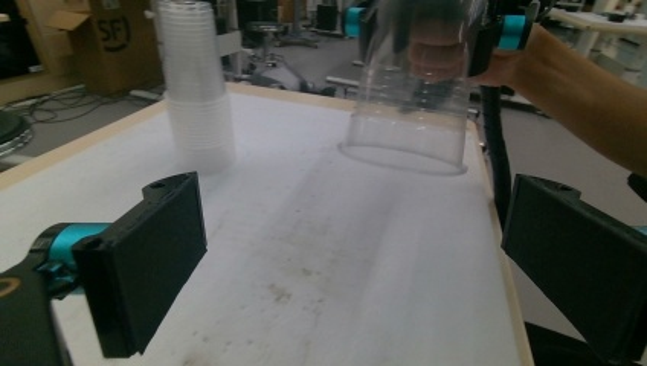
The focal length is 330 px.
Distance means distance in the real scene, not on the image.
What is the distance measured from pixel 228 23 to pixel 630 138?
2.896 meters

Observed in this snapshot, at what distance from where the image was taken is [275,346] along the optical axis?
224mm

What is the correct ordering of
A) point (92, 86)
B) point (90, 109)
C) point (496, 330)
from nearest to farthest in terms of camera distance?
1. point (496, 330)
2. point (90, 109)
3. point (92, 86)

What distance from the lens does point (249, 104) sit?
2.006 ft

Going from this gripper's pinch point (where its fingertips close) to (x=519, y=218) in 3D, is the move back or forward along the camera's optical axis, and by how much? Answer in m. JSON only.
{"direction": "back", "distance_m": 0.021}

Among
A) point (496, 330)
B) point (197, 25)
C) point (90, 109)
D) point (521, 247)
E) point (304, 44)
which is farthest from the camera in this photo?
point (304, 44)

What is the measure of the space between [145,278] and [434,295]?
25.2 cm

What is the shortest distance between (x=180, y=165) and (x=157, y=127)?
0.138 m

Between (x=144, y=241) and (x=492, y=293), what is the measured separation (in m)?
0.287

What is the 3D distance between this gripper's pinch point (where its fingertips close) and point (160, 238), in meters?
0.061

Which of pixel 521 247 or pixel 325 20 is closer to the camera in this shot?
pixel 521 247

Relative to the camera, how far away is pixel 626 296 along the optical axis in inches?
2.41

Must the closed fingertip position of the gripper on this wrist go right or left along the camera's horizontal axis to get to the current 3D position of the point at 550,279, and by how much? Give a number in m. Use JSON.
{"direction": "right", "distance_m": 0.046}

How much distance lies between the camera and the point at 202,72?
34.5 centimetres

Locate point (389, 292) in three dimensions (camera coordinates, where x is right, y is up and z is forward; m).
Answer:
(0.054, -0.089, 0.271)

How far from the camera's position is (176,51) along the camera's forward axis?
33.0 cm

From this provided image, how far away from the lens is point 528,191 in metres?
0.089

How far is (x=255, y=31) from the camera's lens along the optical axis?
3076 millimetres

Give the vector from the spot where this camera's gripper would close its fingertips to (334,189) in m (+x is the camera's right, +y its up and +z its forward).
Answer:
(0.004, 0.000, 0.282)

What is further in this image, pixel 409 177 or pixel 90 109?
pixel 90 109

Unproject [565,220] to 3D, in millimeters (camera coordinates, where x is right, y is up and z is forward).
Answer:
(56, -9, 76)

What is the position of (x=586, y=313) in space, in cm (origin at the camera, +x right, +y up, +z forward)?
(5.6, -2.8, 7.0)

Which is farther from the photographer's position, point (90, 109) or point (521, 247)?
point (90, 109)

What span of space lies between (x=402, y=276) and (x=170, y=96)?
0.297m

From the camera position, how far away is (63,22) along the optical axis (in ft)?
6.961

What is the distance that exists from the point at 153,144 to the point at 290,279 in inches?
12.04

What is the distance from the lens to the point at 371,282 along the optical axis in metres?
0.278
